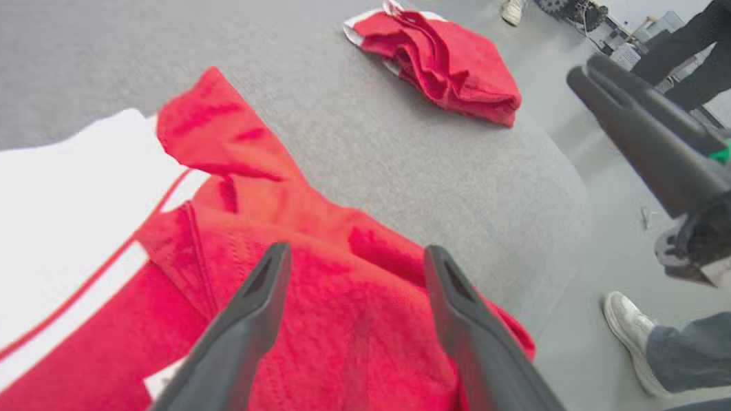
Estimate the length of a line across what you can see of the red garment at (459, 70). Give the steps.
Physical size: about 18.1 cm
Endpoints: (360, 20), (521, 101)
Apparent size = sqrt((521 - 360)^2 + (101 - 20)^2) = 180 px
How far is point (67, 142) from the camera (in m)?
0.172
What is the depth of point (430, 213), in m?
0.269
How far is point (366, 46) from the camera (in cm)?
33.1
